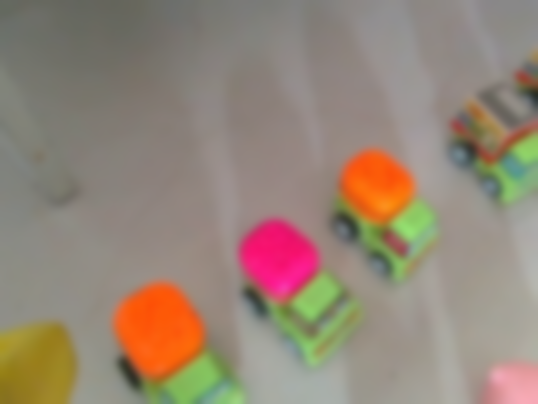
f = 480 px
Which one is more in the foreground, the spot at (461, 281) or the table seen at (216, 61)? the spot at (461, 281)
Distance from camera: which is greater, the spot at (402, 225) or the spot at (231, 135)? the spot at (231, 135)
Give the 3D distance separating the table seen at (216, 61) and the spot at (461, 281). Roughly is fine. 18 centimeters
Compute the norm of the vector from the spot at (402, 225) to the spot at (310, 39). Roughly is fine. 15 centimeters
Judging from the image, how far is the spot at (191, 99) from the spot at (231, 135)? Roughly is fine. 3 centimeters
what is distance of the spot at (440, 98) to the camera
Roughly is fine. 27 centimeters
